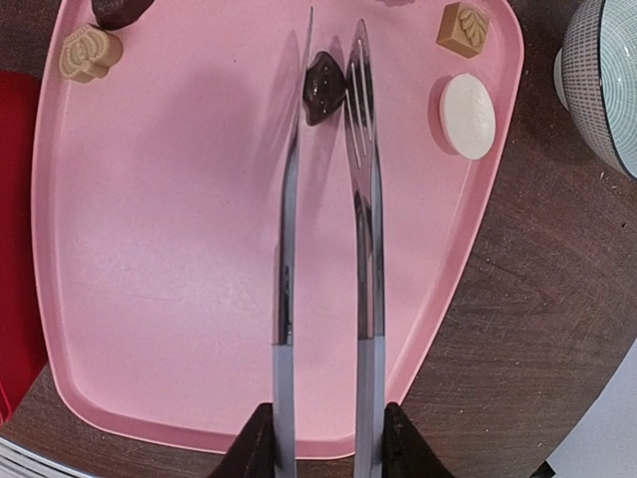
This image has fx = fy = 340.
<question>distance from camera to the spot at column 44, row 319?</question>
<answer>about 5.3 in</answer>
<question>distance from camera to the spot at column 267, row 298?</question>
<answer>about 6.6 in</answer>
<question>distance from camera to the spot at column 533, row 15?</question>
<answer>about 5.6 in</answer>
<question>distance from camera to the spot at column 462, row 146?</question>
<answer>about 5.7 in</answer>
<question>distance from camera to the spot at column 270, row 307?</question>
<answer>about 6.7 in</answer>
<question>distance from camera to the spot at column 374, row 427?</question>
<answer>about 3.0 in</answer>
